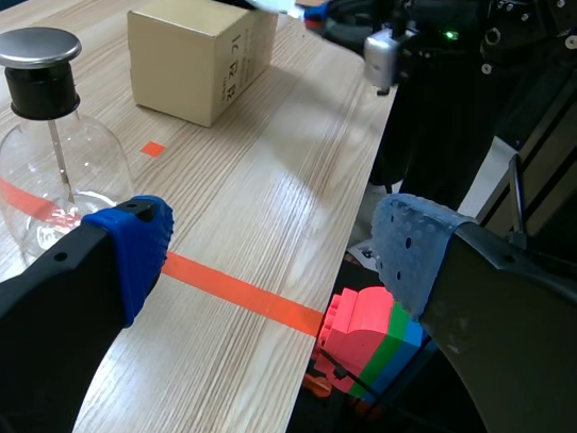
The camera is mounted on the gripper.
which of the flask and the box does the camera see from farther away The box
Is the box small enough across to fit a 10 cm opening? No
